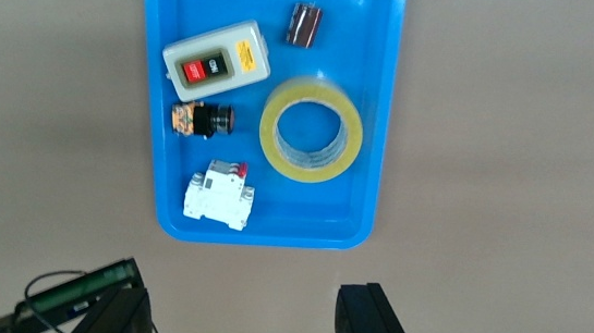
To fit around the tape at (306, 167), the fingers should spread 11.1cm.
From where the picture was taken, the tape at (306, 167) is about 47.8cm away.
